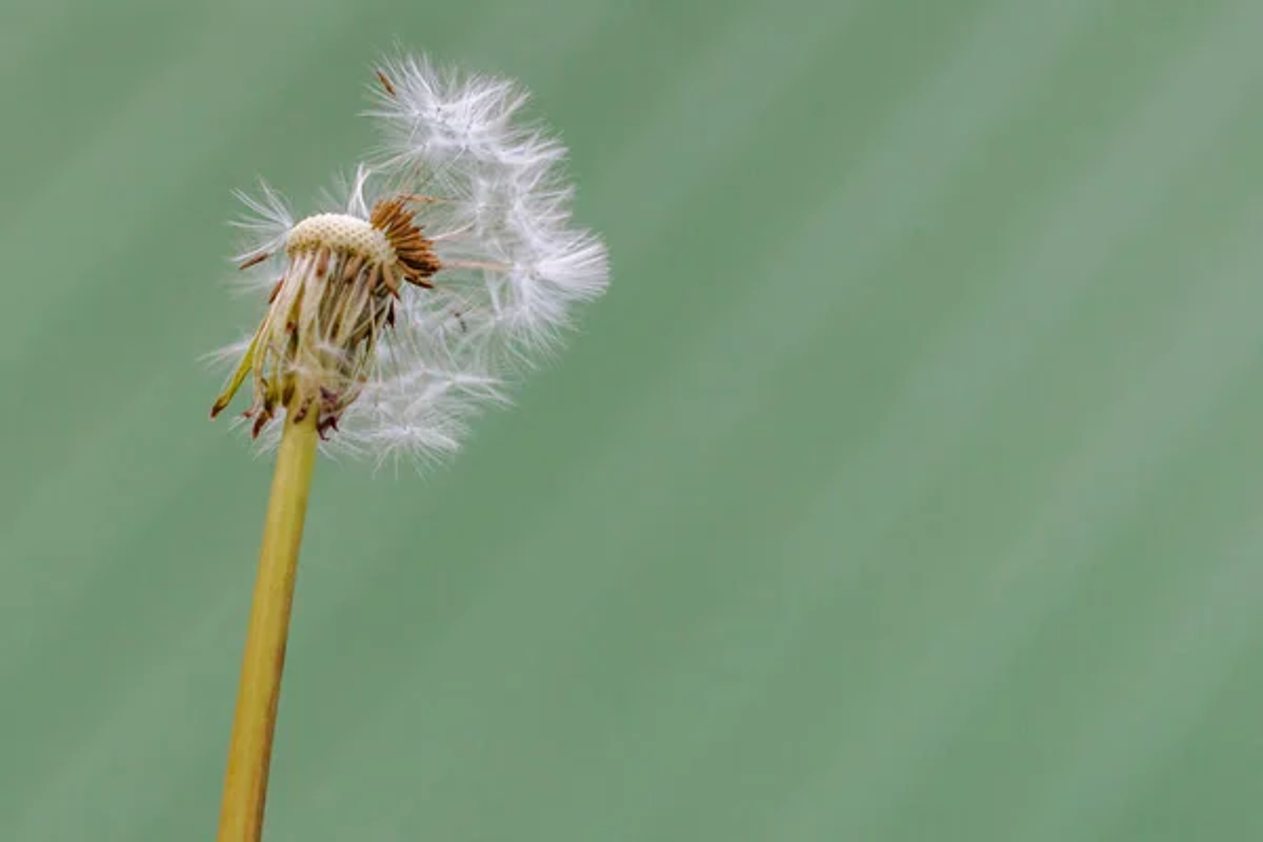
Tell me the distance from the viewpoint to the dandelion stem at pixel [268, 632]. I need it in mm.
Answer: I'd estimate 201 mm.
